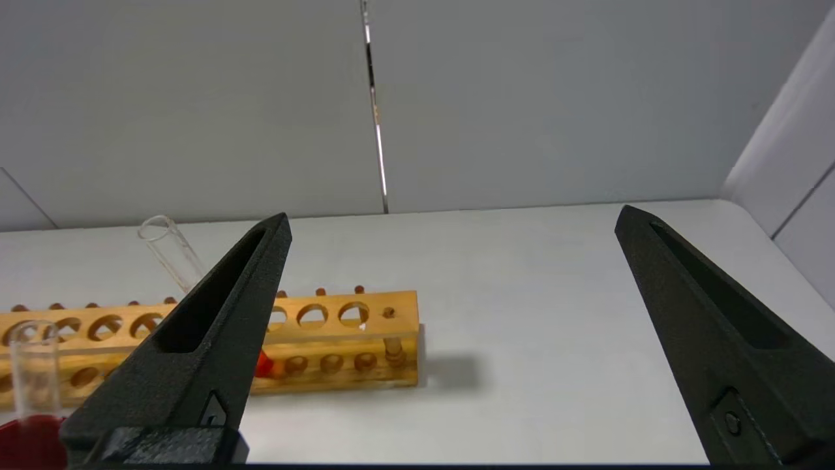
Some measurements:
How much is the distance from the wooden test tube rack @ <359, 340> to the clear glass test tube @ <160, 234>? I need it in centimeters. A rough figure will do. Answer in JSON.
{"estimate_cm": 19}
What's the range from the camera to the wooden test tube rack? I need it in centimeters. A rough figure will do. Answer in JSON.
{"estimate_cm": 37}
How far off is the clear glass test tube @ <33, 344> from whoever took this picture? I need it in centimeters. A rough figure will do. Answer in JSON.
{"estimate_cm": 21}
